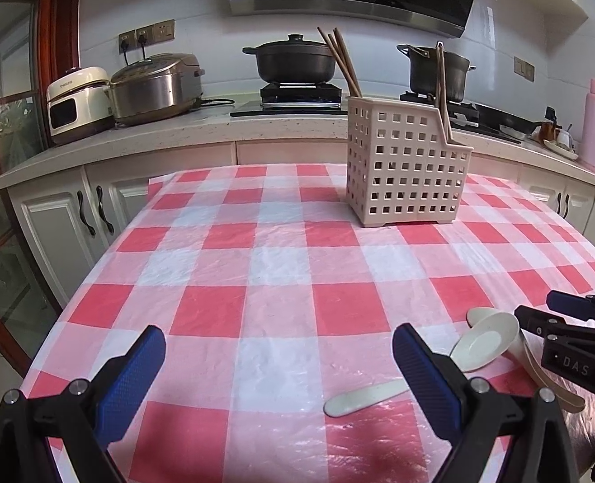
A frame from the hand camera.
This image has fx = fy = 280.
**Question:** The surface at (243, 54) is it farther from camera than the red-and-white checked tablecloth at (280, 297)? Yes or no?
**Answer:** yes

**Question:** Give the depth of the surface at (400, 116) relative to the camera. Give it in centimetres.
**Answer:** 26 centimetres

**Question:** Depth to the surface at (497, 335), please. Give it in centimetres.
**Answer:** 18 centimetres

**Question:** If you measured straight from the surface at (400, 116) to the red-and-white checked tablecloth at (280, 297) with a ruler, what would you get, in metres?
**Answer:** 0.22 metres

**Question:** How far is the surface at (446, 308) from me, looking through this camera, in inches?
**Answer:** 8 inches

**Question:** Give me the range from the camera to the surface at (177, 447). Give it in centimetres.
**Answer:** 12 centimetres

